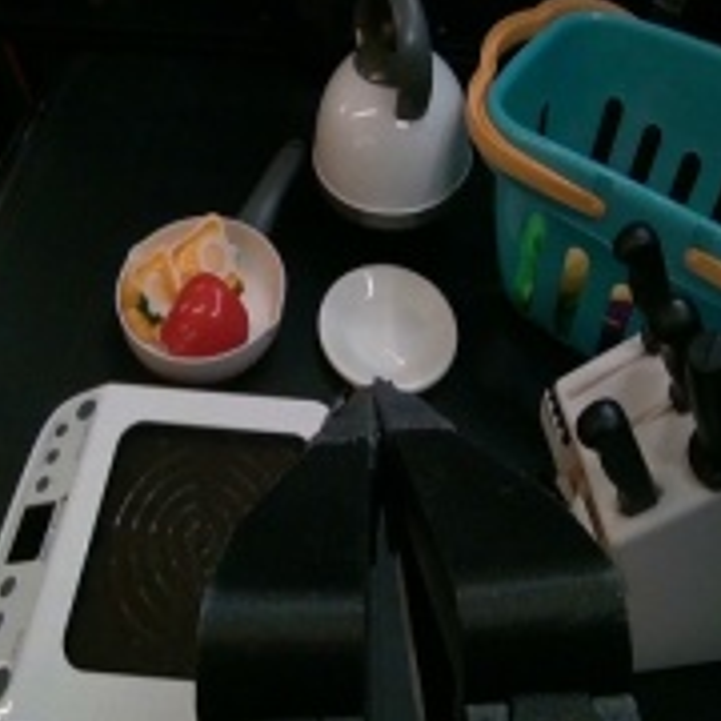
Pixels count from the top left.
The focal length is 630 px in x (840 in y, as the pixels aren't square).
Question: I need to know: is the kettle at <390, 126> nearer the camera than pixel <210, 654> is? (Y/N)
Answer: N.

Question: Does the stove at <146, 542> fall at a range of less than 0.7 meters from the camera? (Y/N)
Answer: Y.

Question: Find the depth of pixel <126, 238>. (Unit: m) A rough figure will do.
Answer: 0.50 meters.

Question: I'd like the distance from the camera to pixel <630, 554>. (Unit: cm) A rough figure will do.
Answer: 26 centimeters.

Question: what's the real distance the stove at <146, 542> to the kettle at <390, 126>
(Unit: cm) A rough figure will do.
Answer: 27 centimeters.

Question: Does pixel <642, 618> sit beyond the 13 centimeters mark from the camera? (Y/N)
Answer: Y.

